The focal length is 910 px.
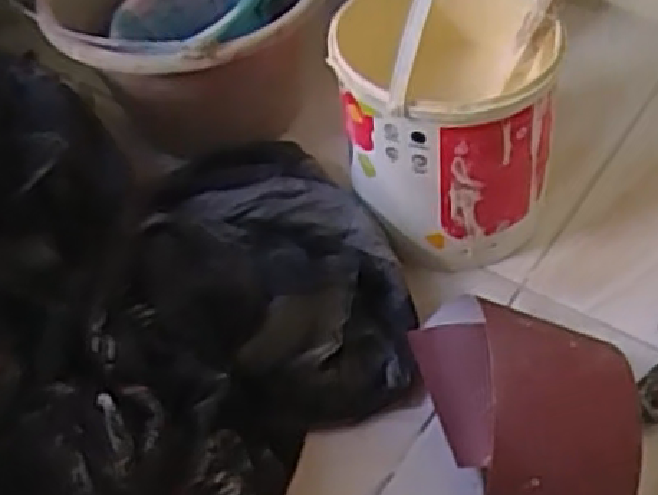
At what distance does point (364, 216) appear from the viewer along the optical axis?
75.5 centimetres

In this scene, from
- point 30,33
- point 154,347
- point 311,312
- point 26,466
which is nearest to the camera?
point 26,466

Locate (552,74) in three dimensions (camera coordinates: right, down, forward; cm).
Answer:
(16.6, -12.9, 65.8)

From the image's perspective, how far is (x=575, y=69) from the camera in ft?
3.144

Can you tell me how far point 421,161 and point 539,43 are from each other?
0.138m

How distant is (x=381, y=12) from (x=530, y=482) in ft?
1.323

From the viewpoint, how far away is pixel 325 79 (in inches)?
33.55

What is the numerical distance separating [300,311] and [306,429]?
0.087m

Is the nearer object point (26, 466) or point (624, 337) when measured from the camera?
point (26, 466)

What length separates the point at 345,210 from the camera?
0.741m

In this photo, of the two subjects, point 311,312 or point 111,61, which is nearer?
point 311,312

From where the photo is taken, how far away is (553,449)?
583 millimetres

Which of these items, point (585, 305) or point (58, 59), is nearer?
point (585, 305)

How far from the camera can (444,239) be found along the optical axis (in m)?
0.743

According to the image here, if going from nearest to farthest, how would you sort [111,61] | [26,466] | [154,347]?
1. [26,466]
2. [154,347]
3. [111,61]

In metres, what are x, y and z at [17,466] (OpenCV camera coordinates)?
(-0.173, 0.123, 0.555)

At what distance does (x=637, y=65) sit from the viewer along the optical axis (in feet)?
3.050

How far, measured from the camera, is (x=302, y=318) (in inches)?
26.84

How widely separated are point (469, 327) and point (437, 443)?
9.0 centimetres

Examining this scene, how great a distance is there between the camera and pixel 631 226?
0.801 meters

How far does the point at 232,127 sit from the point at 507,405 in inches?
17.19

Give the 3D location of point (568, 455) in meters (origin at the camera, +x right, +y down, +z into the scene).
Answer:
(0.155, 0.135, 0.583)

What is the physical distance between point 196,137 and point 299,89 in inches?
4.64
